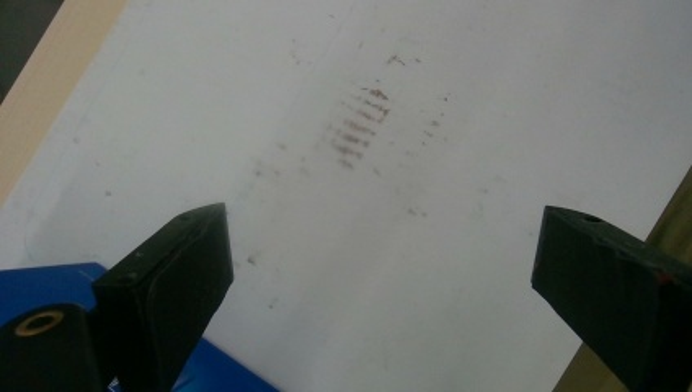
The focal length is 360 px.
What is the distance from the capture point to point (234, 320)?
1.008 feet

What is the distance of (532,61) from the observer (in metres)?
0.29

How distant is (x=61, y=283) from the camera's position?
0.905 feet

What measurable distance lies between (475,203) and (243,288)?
20.9 cm

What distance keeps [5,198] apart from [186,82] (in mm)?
219

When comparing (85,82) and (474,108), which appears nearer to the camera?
(474,108)

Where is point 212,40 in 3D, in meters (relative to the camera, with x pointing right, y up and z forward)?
(-0.125, 0.147, 0.330)

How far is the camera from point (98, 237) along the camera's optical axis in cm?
33.1

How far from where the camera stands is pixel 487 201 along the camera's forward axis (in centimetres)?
28.7

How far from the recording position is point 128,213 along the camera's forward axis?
329 mm

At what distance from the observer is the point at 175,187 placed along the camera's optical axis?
324mm

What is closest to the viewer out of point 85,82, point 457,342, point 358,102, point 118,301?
point 118,301

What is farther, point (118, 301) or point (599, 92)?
point (599, 92)

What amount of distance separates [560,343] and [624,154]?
0.16 m

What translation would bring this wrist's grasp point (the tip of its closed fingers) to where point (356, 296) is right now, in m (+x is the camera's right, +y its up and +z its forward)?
(-0.001, -0.076, 0.181)

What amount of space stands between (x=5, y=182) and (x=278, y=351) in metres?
0.32

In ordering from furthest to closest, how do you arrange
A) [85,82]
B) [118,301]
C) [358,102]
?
[85,82] → [358,102] → [118,301]

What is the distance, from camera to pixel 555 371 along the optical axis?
0.893 ft

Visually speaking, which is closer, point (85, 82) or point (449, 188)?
point (449, 188)

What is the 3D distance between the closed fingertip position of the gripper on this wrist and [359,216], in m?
0.19

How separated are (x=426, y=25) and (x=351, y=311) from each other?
25.2cm

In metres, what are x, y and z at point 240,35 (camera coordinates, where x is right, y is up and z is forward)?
(-0.098, 0.150, 0.327)

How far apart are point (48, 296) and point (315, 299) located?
0.641 ft

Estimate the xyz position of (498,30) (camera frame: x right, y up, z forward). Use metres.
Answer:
(0.128, 0.140, 0.297)

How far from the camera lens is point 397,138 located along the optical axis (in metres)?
0.30

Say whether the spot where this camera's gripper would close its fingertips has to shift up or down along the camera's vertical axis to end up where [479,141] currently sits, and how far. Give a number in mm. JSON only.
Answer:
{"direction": "up", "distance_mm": 53}

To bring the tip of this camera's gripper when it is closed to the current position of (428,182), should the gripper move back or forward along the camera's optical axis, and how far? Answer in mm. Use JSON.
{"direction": "forward", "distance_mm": 181}
